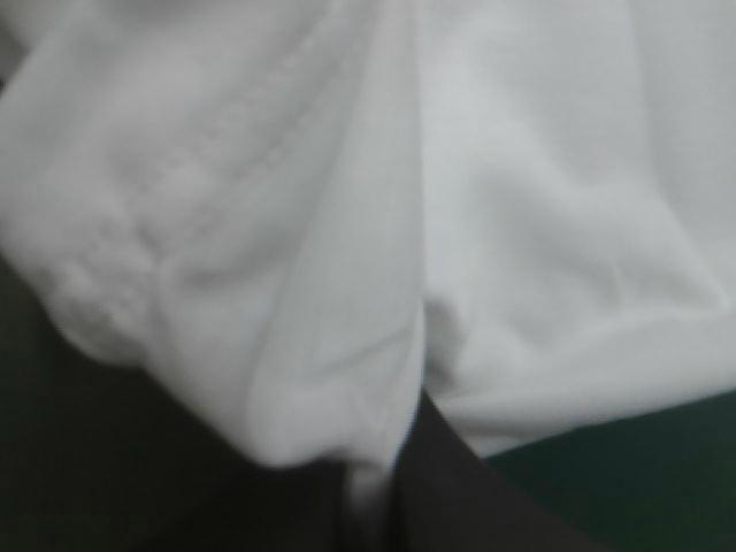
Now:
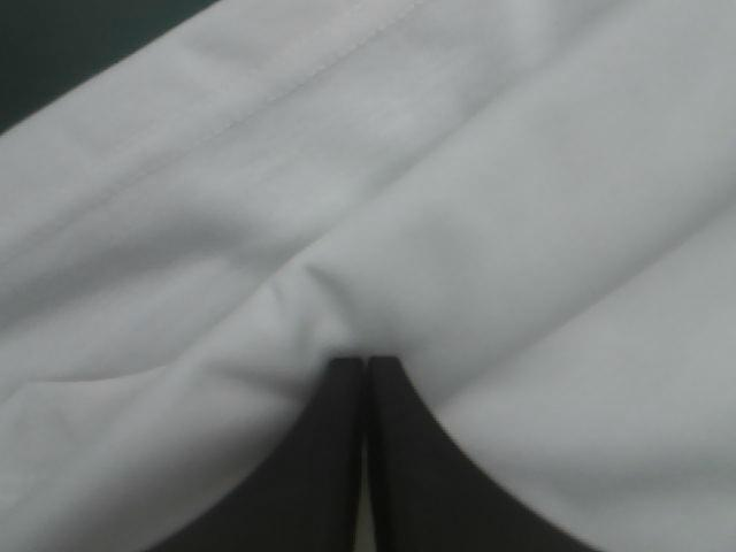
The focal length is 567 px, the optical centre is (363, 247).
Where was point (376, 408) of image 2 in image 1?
on the gripper
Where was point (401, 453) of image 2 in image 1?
on the gripper
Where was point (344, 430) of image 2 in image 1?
on the gripper
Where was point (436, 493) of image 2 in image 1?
on the gripper
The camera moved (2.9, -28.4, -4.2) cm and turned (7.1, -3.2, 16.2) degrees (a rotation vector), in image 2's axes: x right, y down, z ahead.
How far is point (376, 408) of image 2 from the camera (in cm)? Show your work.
Match in image 1: it moves with the camera, so can't triangulate
Estimated depth: about 9.5 cm
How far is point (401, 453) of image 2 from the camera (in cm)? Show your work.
Match in image 1: it moves with the camera, so can't triangulate
Estimated depth: about 8.0 cm
